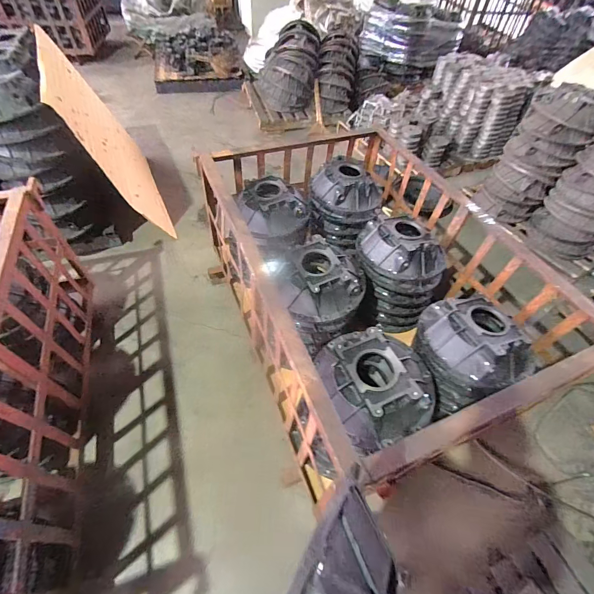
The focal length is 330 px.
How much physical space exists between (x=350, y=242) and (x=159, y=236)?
4.093 ft

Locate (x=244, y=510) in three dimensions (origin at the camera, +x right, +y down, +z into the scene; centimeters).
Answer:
(-20.4, 83.5, 129.6)

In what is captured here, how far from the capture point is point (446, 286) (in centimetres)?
182.0

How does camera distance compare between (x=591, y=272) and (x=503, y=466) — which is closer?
(x=503, y=466)

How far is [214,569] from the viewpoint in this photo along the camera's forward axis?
3.857 feet

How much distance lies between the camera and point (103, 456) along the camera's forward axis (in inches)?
53.01

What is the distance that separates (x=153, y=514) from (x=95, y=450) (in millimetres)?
358

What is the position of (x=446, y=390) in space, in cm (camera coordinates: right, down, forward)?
(53.4, 33.3, 118.2)

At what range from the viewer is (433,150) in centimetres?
248.9

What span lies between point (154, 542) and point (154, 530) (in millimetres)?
35

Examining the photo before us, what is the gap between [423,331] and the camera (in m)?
1.22

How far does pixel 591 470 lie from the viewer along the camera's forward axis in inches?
51.10

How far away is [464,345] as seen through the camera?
42.75 inches

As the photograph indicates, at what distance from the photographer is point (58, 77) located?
1.71 m

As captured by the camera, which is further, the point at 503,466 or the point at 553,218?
the point at 553,218

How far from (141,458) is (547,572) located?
59.08 inches

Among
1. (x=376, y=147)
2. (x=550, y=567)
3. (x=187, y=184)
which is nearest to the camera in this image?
(x=550, y=567)

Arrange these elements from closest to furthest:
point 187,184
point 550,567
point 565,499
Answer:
1. point 550,567
2. point 565,499
3. point 187,184

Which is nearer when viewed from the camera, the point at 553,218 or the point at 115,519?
the point at 115,519

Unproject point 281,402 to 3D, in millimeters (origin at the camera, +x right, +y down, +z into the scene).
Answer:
(-58, 403, 1269)

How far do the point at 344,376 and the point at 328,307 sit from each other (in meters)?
0.30

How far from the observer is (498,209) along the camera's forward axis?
2152mm

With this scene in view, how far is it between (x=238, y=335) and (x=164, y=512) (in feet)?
2.63
